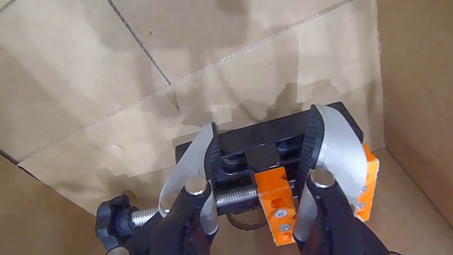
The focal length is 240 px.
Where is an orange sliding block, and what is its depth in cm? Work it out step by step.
Pixel: (274, 191)
Edge pixels: (264, 211), (293, 202)
Size in pixels = √((293 - 264)² + (211 - 202)²) = 30 px
Actual size ≈ 1.6 cm
Distance = focal length · actual size / size in pixels = 240 · 1.6 / 30 = 12.8 cm
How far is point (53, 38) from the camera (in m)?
0.104
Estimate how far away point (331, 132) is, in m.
0.098
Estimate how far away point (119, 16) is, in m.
0.105
